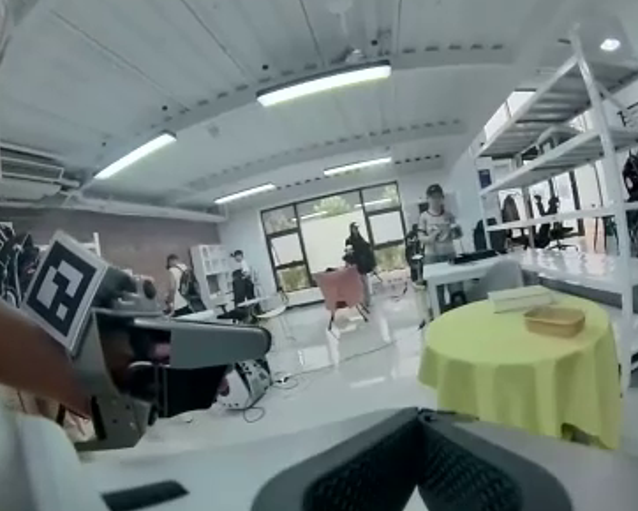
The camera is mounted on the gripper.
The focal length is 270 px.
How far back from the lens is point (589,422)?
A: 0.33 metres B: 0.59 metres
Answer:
A
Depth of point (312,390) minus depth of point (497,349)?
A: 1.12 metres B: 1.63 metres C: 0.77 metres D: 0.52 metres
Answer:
B
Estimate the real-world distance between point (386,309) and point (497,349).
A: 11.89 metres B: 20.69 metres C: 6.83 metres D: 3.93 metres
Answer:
D
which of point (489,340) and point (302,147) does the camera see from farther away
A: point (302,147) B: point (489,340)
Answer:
A
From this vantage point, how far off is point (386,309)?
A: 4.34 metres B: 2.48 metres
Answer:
A
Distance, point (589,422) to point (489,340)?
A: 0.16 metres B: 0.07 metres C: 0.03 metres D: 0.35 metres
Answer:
D
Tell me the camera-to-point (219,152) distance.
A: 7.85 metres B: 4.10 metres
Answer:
B
